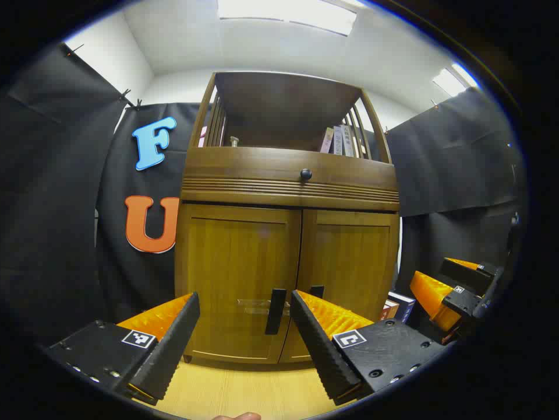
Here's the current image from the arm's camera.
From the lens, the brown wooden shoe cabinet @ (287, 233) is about 39.5 centimeters away.
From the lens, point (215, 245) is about 36.8 centimeters away.
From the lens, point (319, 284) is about 39.8 centimeters away.
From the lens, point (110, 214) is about 58.7 centimeters away.
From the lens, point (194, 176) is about 36.3 centimeters away.
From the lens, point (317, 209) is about 40.4 centimeters away.
